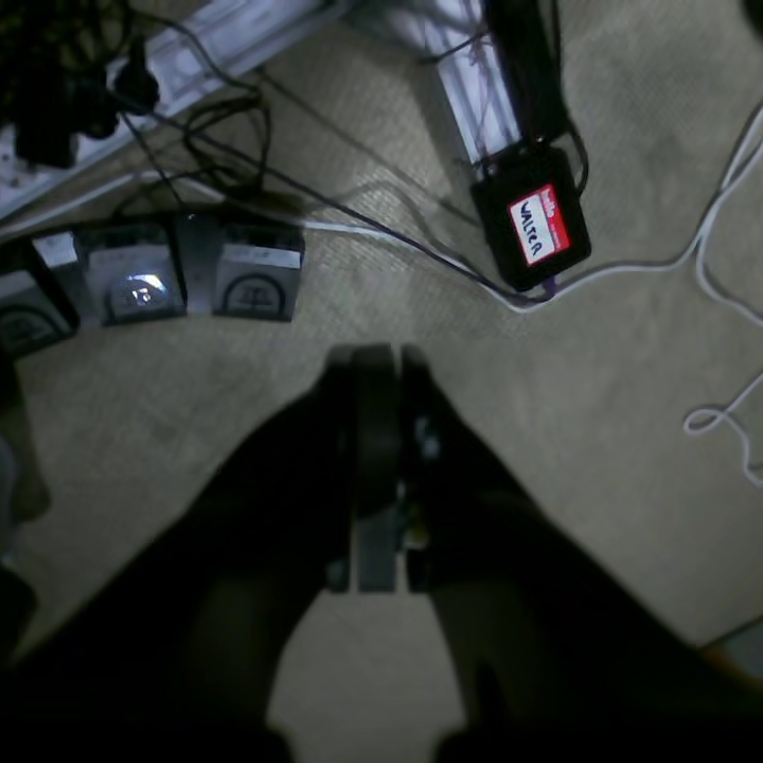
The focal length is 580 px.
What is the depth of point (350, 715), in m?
1.158
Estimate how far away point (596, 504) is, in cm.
100.4
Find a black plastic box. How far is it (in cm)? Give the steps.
Location: (532, 217)
Opposite edges: (512, 157), (554, 274)
Size in pixels = √((554 - 512)² + (274 - 157)²) = 124 px
True size ≈ 13.5 cm
Depth = focal length · true size / size in pixels = 580 · 13.5 / 124 = 63.1 cm
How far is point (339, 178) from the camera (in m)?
0.644
